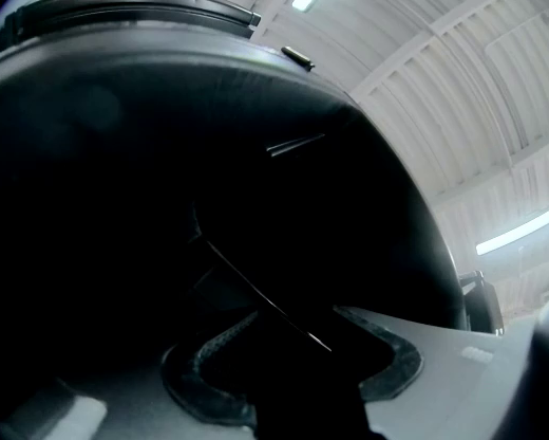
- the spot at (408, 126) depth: 1.22 metres
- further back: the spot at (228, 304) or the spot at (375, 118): the spot at (375, 118)
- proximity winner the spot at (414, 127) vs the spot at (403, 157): the spot at (414, 127)
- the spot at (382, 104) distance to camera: 1.26 metres
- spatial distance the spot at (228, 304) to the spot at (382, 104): 2.09 metres
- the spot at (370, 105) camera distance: 1.35 metres
